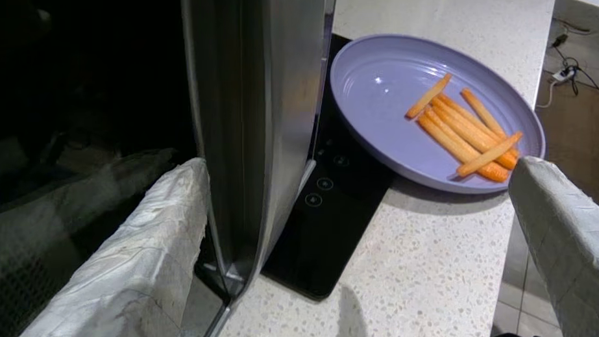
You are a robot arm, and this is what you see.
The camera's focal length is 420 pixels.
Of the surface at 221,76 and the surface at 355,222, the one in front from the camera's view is the surface at 221,76.
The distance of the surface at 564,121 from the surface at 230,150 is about 210.1 cm.
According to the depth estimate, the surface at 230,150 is 14.7 cm from the camera.
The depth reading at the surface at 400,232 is 30.3 cm.
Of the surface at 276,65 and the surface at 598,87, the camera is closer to the surface at 276,65.
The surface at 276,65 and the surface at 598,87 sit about 254.3 cm from each other.
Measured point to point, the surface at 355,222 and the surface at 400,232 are 3.5 cm apart.
